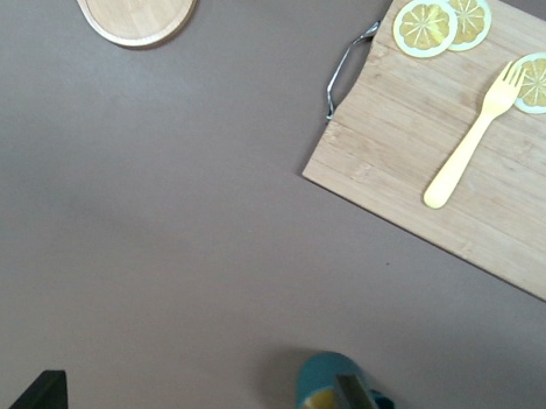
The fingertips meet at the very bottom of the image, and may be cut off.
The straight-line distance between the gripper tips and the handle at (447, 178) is 38.6 centimetres.
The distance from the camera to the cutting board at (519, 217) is 45.4 centimetres.
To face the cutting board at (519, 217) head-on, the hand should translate 30.4 centimetres right and 4.7 centimetres up.
